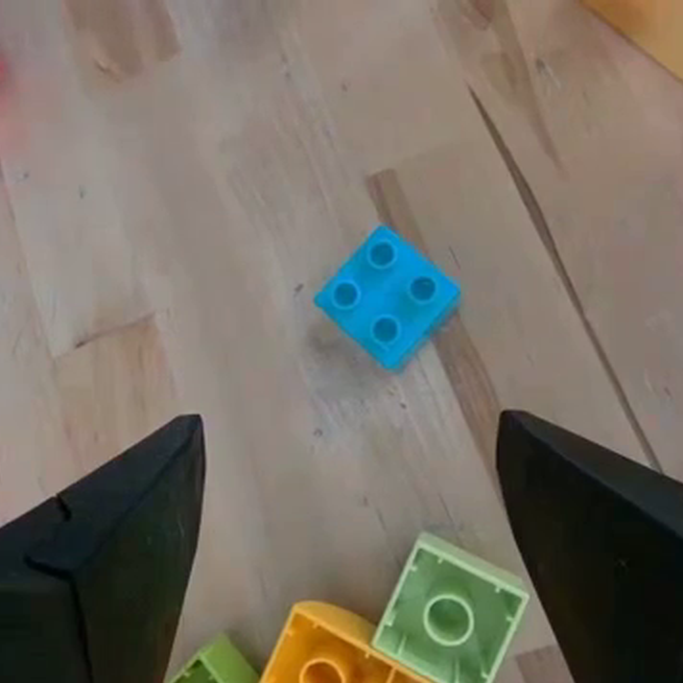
distance from fingertips to the blue block at (384, 294): 8 cm
